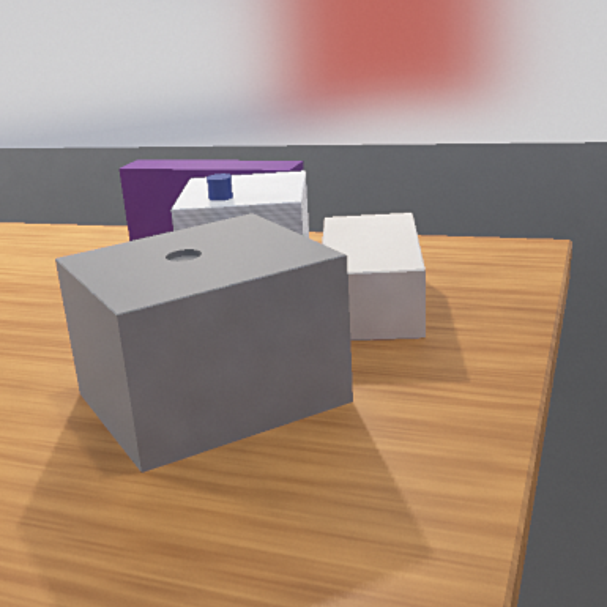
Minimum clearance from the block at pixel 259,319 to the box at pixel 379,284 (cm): 2.5
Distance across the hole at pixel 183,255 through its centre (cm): 1.7
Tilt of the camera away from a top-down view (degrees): 68
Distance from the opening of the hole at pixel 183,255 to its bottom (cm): 0.3
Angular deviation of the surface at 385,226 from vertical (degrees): 90
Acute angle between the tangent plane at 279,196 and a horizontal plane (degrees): 1
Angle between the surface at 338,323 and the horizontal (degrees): 90
